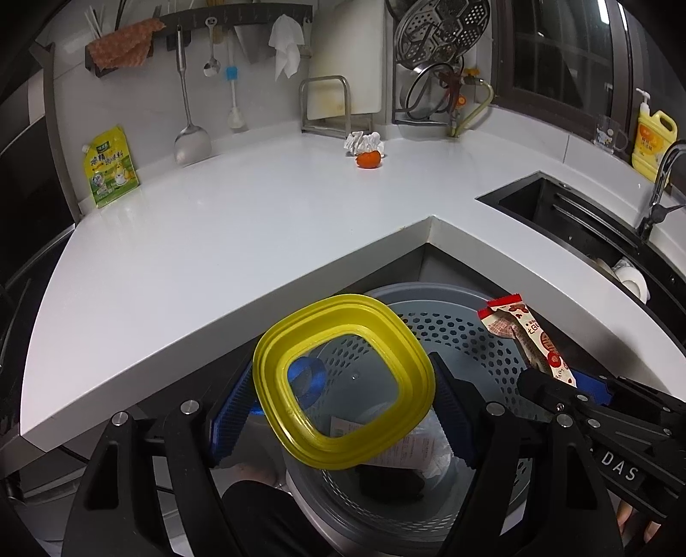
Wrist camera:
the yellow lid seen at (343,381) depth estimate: 30.9 centimeters
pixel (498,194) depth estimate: 32.8 centimeters
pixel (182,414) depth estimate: 6.6 centimeters
